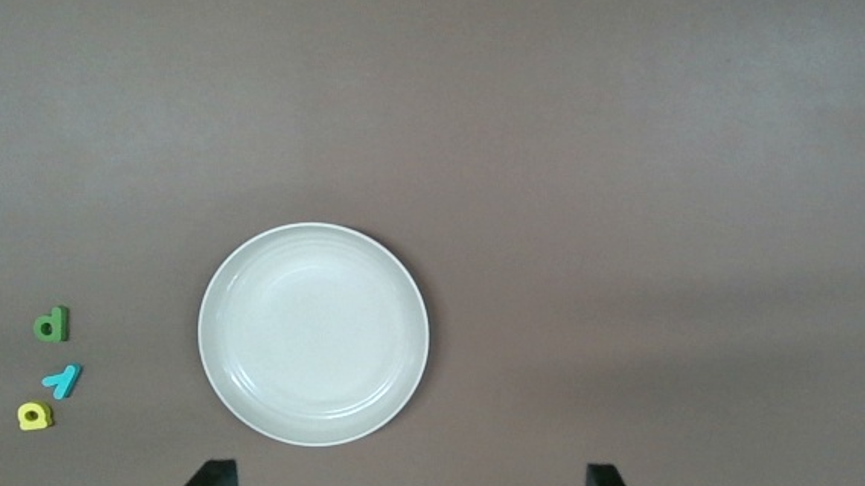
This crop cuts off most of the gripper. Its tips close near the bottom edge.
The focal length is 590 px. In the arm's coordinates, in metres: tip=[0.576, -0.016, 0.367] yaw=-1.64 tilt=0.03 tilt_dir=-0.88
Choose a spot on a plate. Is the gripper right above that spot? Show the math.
Plate: pixel (311, 317)
Going straight down, the gripper lands at: (432, 289)
Error right in the picture ≈ -0.109 m
Error up in the picture ≈ -0.023 m
Picture right, in the arm's axes = (cos(yaw), sin(yaw)) = (cos(-1.64), sin(-1.64)) = (-0.069, -0.998)
Picture up, in the arm's axes = (-sin(yaw), cos(yaw)) = (0.998, -0.069)
Move = error right * picture right + error up * picture up = -0.109 * (-0.069, -0.998) + (-0.023) * (0.998, -0.069) = (-0.015, 0.110) m
New position = tip + move = (0.576, -0.016) + (-0.015, 0.110) = (0.561, 0.094) m
Distance to move = sqrt((-0.015)^2 + 0.110^2) = 0.111 m
Lined up (within 0.02 m)? 0.111 >= 0.02, so no
